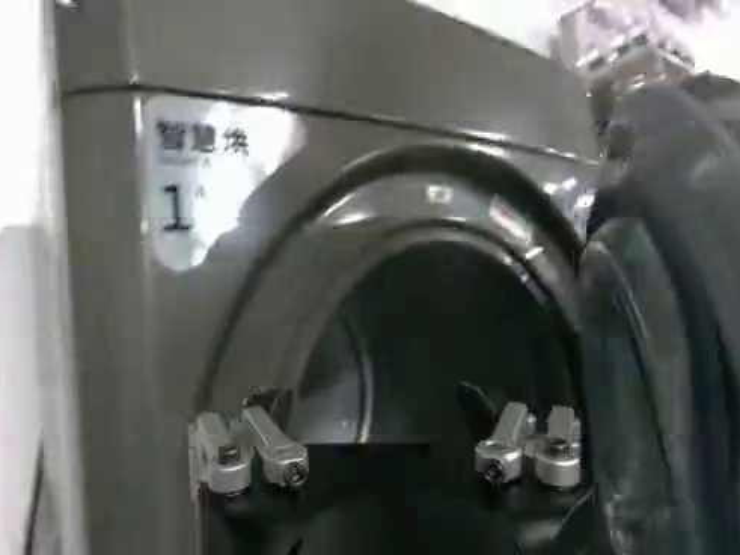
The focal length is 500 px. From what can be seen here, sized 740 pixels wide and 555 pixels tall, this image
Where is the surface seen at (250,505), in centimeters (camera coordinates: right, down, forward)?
(-3.0, 5.8, 12.4)

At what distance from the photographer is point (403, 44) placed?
485 mm

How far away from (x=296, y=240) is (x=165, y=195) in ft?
0.325

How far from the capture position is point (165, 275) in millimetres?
323

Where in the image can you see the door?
[719, 303]

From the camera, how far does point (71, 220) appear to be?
1.050 ft

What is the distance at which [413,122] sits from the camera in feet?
1.559

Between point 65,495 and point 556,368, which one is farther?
point 556,368

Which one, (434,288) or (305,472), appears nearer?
(305,472)

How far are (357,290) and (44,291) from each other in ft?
0.761

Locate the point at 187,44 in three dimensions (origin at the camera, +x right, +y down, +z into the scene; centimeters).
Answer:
(-13.1, -16.7, 35.4)

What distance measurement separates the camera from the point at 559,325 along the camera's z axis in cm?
57.3

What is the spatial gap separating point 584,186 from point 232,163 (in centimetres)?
49.6

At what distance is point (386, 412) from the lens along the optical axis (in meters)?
0.447

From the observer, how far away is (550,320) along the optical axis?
569 mm

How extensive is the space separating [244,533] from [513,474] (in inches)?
2.89

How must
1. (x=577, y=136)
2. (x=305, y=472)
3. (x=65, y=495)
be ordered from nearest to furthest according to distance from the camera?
1. (x=305, y=472)
2. (x=65, y=495)
3. (x=577, y=136)

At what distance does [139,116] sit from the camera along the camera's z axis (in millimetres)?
330
